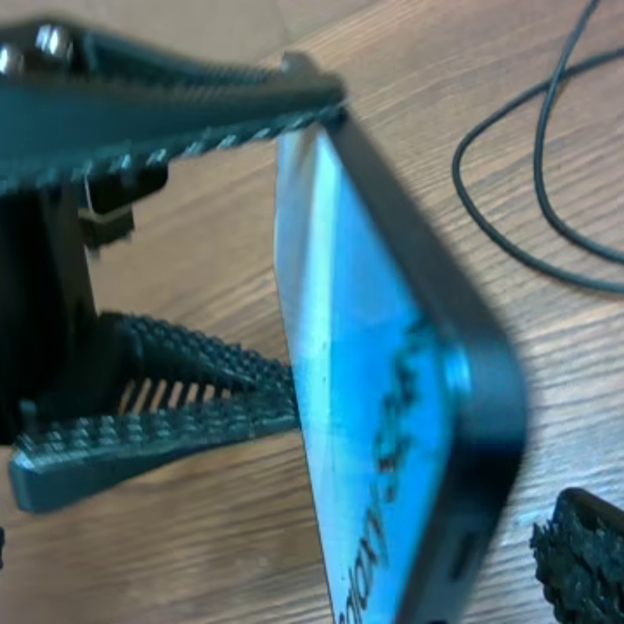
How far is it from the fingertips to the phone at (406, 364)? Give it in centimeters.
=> 4.7 cm
